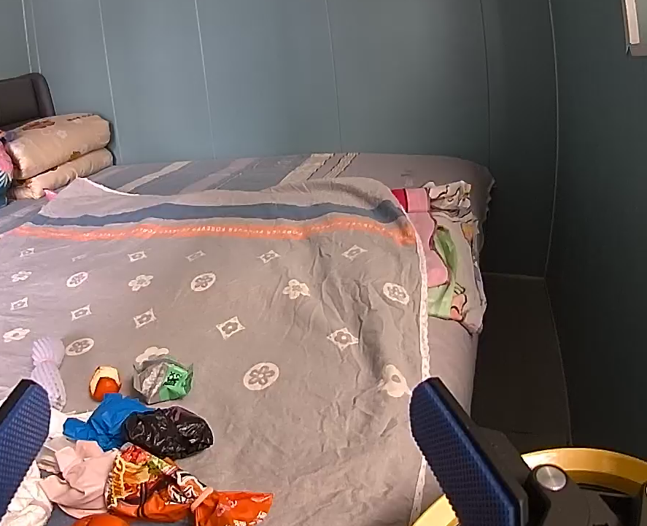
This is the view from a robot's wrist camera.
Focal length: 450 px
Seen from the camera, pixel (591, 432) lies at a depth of 83 cm.
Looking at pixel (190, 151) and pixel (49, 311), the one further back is pixel (190, 151).
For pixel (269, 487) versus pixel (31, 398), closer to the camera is pixel (31, 398).
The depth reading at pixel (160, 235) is 93 cm.
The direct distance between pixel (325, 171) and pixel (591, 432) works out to 116 cm.
